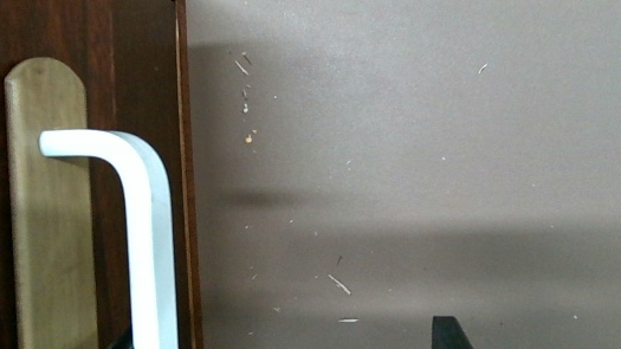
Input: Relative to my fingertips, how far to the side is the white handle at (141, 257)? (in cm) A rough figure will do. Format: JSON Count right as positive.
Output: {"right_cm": -4}
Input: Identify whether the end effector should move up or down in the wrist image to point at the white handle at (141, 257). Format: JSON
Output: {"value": "up"}
